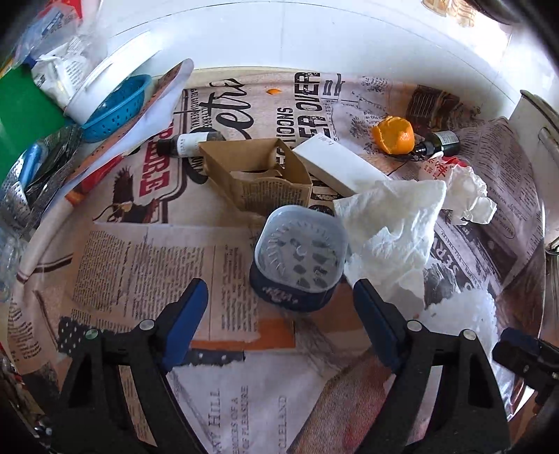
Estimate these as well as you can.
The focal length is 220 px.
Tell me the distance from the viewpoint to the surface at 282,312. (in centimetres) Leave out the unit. 15.7
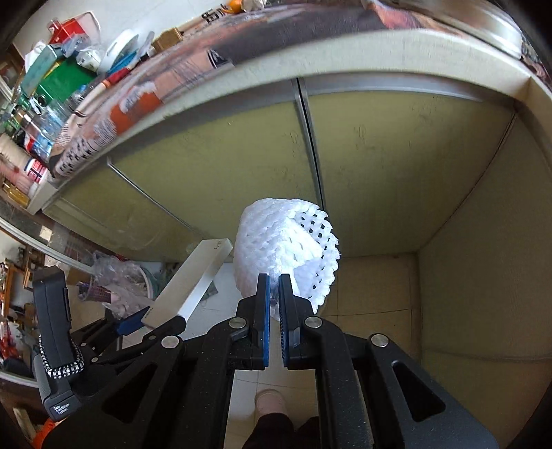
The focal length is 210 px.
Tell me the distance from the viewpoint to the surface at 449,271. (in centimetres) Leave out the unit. 38.1
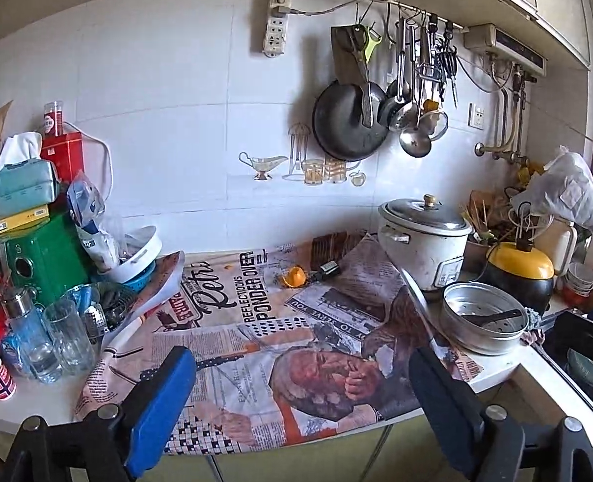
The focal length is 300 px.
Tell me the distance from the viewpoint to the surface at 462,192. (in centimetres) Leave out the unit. 96.5
